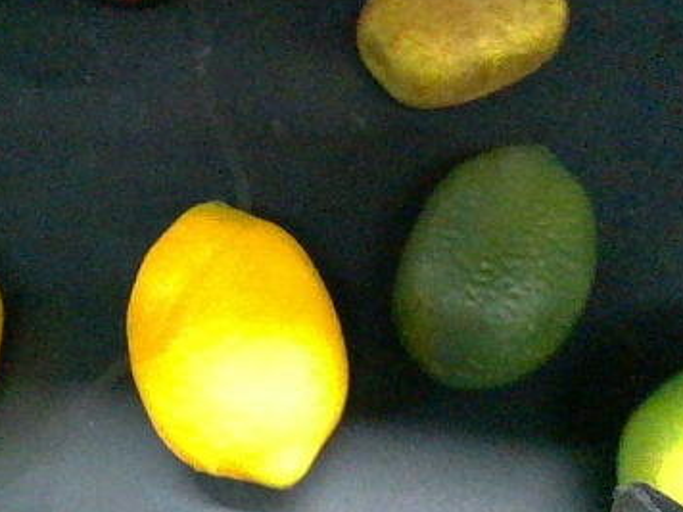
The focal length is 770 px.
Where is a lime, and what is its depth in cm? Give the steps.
Position in the image: (497, 263)
Edge pixels: (438, 379), (557, 160)
Size in pixels = sqrt((557 - 438)^2 + (379 - 160)^2) = 249 px
True size: about 7.6 cm
Depth = focal length * true size / size in pixels = 770 * 7.6 / 249 = 23.5 cm
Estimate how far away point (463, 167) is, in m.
0.238
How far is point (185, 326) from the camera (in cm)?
20.9
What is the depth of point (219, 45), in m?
0.295
